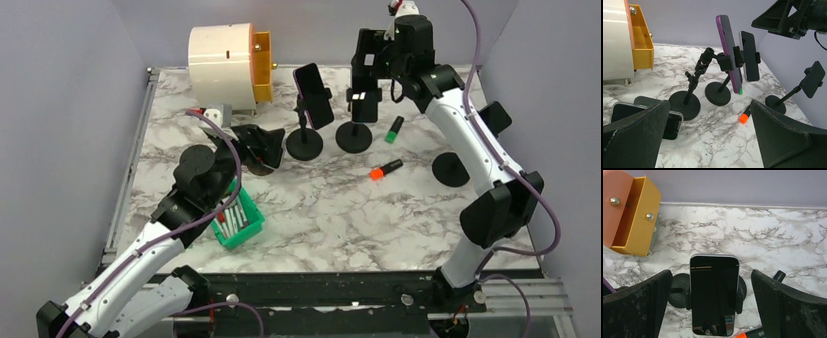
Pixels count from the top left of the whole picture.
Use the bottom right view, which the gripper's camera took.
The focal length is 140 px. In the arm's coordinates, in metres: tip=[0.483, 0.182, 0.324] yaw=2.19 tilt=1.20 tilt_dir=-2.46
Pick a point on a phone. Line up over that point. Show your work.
Phone: pixel (714, 294)
Going straight down, the gripper lands at: (718, 279)
Gap right in the picture ≈ -0.010 m
Gap up in the picture ≈ -0.020 m
Picture right, in the arm's axes = (cos(yaw), sin(yaw)) = (cos(2.19), sin(2.19)) = (-0.580, 0.814)
Picture up, in the arm's axes = (-sin(yaw), cos(yaw)) = (-0.814, -0.580)
Move = gap right × picture right + gap up × picture up = -0.010 × (-0.580, 0.814) + (-0.020) × (-0.814, -0.580) = (0.022, 0.003) m
Goal = tip + move = (0.483, 0.182) + (0.022, 0.003) = (0.505, 0.185) m
Distance to move = √(0.022² + 0.003²) = 0.022 m
Already lined up (within 0.02 m)? 0.022 ≥ 0.02, so no
